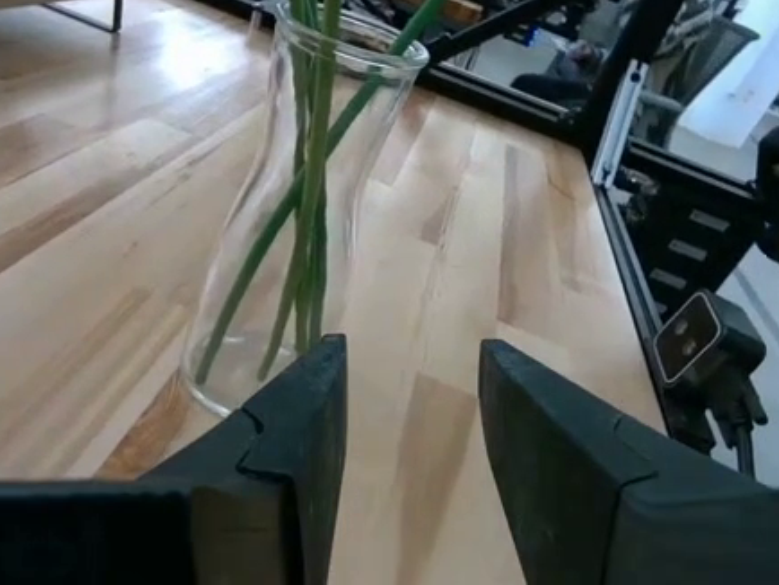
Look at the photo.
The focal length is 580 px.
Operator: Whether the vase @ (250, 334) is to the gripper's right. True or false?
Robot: false
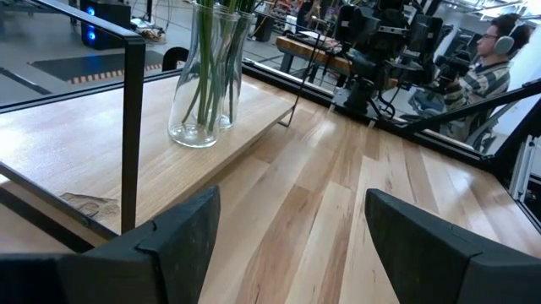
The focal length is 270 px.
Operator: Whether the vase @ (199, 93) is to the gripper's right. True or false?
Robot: false
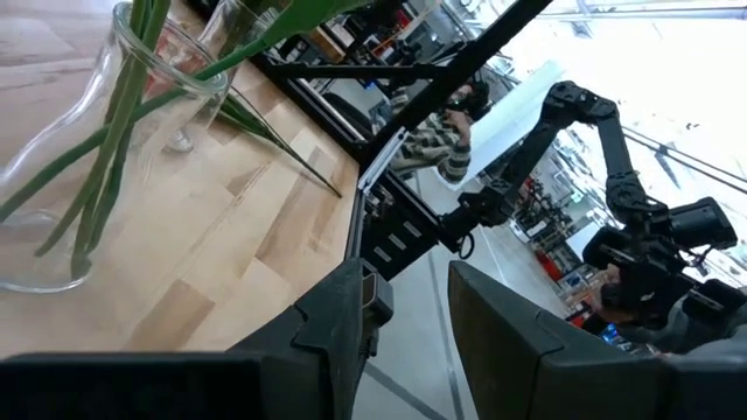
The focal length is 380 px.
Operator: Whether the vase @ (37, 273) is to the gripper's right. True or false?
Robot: false
